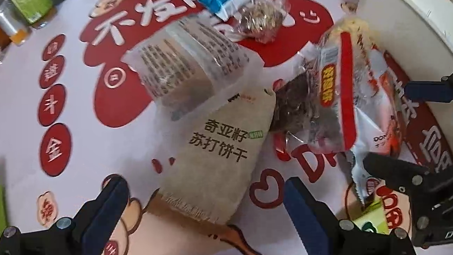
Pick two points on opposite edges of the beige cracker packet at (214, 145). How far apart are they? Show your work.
Physical size ≈ 5.4 cm
Edge pixels: (192, 133), (254, 166)
Size in pixels = √((254 − 192)² + (166 − 133)²) = 70 px
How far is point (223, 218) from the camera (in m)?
0.136
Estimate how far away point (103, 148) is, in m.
0.188
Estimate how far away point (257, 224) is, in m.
0.144
